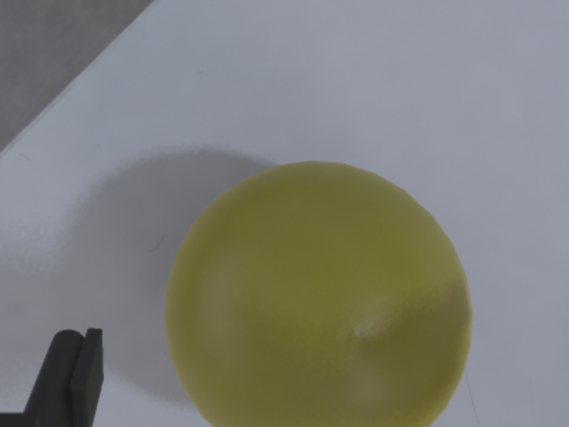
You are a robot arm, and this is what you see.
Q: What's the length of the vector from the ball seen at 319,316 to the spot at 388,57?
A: 0.102 meters
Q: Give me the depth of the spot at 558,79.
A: 0.225 meters
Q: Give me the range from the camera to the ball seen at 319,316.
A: 0.144 meters
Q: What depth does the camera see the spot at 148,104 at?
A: 0.209 meters
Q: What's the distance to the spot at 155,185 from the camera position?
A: 0.210 meters
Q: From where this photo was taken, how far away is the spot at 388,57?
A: 0.219 meters
